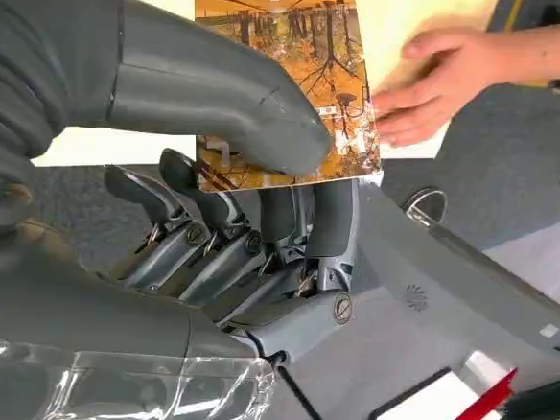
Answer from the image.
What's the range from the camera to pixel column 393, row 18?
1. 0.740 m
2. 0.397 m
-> 2.
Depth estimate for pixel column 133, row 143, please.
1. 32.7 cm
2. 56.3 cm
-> 1.
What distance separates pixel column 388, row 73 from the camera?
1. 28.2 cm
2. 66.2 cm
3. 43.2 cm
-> 3.
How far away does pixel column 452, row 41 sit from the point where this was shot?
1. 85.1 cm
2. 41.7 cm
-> 2.
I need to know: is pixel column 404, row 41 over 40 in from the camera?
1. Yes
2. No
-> 2.
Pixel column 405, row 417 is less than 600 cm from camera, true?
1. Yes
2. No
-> 1.
